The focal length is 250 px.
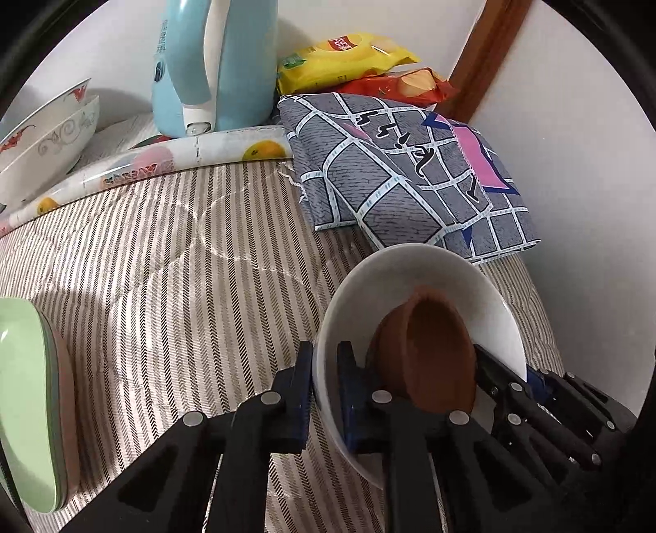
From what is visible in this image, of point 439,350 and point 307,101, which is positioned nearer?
point 439,350

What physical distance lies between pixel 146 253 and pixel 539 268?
0.53m

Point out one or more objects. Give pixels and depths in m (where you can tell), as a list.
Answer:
- light blue kettle [213, 66]
- smaller brown bowl [431, 353]: 0.121 m
- white bowl [414, 271]: 0.127 m
- fruit-print mat [164, 160]: 0.167 m

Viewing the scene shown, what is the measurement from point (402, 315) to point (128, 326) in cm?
15.9

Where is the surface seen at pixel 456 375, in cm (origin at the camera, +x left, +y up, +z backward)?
(-7.3, -4.9, -11.9)

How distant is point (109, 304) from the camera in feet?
0.41

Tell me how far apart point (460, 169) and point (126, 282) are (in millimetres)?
305

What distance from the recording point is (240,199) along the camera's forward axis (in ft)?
0.61

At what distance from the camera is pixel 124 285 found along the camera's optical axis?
13.4 cm

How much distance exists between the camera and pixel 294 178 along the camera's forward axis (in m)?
0.21

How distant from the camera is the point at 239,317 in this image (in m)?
0.14

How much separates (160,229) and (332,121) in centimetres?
15.1

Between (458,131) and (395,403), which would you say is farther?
(458,131)

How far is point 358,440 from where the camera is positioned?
6.4cm

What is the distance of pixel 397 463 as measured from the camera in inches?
1.95

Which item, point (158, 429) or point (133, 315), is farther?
point (133, 315)

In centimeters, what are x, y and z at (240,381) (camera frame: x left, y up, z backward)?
(4.6, -5.3, -12.8)

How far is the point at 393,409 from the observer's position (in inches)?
2.77
